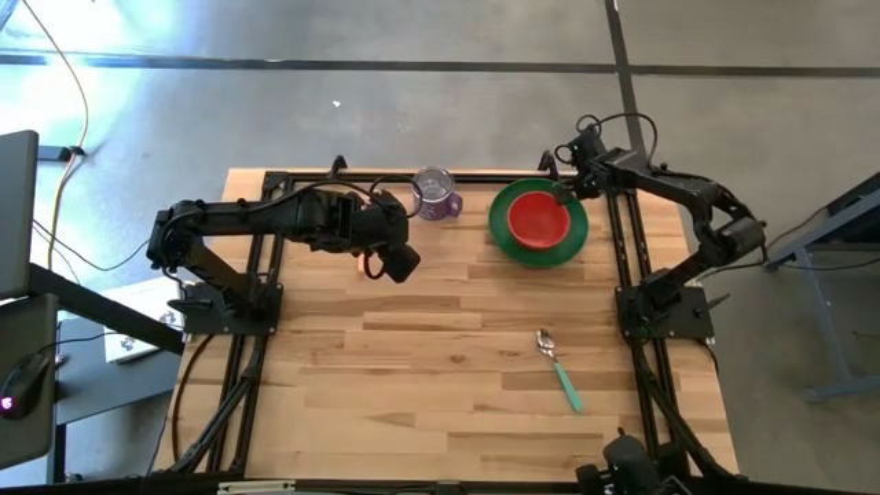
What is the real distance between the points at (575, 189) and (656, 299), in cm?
30.6
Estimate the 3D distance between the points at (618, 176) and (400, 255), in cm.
44.8
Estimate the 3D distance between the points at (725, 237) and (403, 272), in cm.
51.6
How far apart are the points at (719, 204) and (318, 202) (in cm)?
64.7
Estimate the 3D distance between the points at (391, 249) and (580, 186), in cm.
51.0
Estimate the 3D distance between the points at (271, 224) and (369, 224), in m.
0.137
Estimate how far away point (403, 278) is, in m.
0.762
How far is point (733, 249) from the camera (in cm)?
67.6
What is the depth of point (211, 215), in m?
0.627
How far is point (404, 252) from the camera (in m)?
0.753
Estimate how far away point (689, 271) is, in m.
0.801
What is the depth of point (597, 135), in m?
0.908
